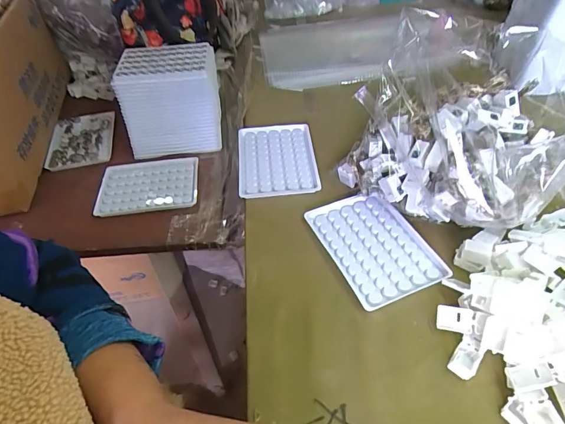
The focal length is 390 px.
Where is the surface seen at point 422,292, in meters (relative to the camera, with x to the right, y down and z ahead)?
(0.126, 0.072, 0.351)

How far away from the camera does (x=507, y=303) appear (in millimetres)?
314

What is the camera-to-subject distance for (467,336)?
0.319m

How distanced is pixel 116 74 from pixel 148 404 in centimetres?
41.4

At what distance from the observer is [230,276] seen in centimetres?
121.5

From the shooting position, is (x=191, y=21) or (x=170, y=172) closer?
(x=170, y=172)

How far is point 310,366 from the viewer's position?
0.314 meters

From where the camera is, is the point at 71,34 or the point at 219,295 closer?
the point at 71,34

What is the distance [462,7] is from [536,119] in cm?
53.9

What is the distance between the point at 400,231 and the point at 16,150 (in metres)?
0.480

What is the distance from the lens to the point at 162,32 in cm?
62.7

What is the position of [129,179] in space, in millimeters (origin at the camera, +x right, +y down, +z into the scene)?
(-210, -45, 534)

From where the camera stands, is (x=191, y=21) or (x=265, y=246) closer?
(x=265, y=246)

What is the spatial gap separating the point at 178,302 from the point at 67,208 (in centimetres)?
25.0

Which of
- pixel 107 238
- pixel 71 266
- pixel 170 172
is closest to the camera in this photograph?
pixel 71 266

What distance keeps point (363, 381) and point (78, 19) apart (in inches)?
27.42

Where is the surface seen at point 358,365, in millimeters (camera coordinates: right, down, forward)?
(62, 124, 315)

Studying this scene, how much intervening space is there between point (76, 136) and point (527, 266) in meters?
0.619

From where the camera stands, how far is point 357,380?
0.307 meters

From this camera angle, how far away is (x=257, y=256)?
0.394 m

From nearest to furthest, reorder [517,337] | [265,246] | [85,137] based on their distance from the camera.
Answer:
[517,337], [265,246], [85,137]

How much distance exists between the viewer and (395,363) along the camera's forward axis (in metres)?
0.315

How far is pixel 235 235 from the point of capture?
1.542 ft
